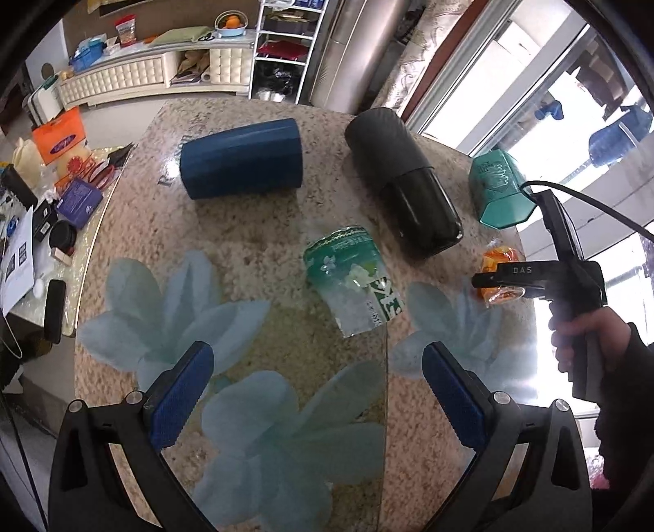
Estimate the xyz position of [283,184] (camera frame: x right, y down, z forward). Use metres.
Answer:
(-0.037, -0.085, 0.231)

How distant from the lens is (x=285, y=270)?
0.774 feet

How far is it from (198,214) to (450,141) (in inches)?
72.14

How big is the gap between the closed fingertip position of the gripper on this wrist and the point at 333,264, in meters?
0.07

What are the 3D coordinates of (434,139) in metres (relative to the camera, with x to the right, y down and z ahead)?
(0.789, -0.928, 1.452)

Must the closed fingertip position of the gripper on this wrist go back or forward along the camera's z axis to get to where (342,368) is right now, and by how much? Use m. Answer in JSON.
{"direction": "forward", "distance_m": 0.089}

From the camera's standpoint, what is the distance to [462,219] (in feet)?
1.07

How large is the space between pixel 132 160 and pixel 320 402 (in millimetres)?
355

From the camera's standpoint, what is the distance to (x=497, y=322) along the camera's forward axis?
0.29m

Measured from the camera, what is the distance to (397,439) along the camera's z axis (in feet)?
0.68

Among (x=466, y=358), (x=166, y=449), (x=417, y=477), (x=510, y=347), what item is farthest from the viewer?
(x=510, y=347)

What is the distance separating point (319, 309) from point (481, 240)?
27.7 cm

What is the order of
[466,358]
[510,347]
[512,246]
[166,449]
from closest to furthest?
[166,449]
[466,358]
[510,347]
[512,246]

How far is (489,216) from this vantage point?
1.042 feet

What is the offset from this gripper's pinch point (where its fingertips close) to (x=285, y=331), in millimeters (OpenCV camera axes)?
(-33, 18, 87)

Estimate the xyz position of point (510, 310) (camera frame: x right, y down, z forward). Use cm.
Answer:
(28.8, 5.8, 30.2)

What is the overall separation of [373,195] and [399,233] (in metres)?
0.06

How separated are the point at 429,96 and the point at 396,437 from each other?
1.62 meters

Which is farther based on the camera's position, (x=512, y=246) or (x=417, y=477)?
(x=512, y=246)

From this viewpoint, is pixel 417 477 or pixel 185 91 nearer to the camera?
pixel 417 477

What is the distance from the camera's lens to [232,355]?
0.653 ft

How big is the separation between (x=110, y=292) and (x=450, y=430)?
395 millimetres

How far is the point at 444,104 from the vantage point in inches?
45.35

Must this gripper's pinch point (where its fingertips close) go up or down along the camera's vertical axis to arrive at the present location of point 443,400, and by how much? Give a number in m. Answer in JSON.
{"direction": "down", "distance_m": 0.018}

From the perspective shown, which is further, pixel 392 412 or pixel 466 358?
pixel 466 358

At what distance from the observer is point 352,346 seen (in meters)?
0.23

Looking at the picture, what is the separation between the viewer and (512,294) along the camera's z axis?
0.865ft
